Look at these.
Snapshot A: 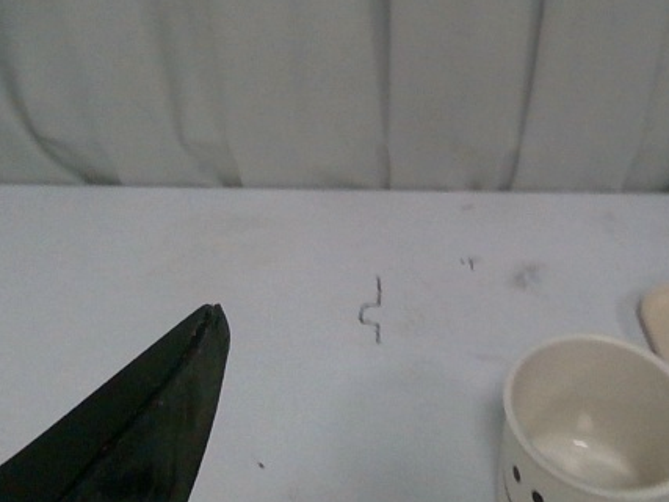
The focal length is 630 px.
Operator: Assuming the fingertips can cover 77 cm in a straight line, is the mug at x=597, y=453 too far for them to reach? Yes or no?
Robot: No
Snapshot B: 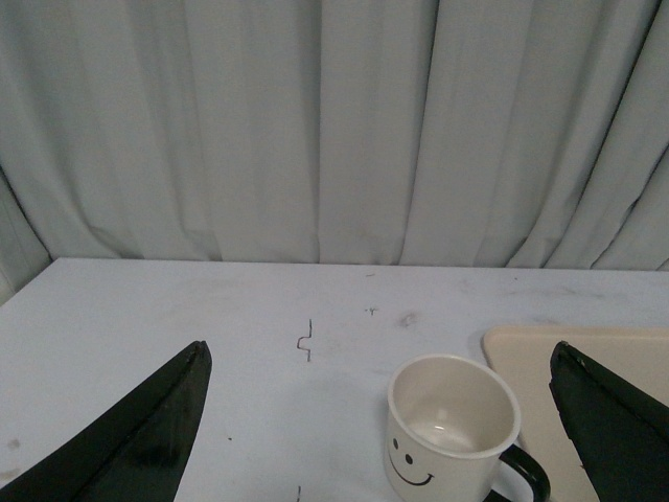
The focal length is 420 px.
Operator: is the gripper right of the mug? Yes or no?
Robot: No
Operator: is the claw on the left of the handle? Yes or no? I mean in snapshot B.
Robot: Yes
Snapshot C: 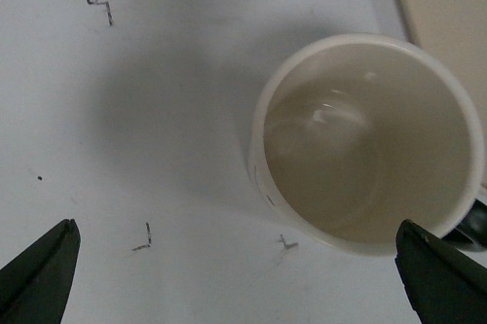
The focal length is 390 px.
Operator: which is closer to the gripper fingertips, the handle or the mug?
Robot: handle
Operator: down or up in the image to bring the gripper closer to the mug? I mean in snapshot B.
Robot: down
